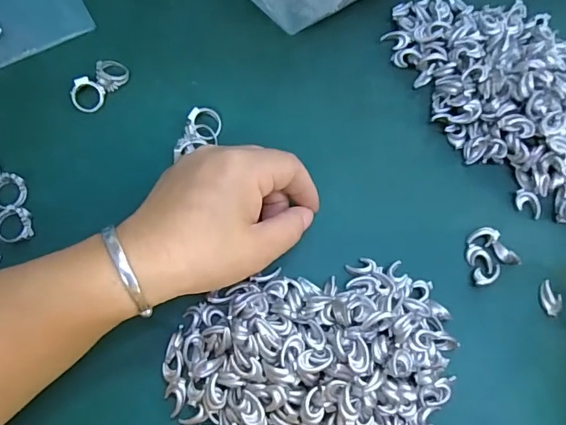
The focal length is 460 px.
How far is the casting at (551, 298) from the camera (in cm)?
27.7
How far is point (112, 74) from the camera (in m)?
0.303
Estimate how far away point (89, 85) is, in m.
0.300
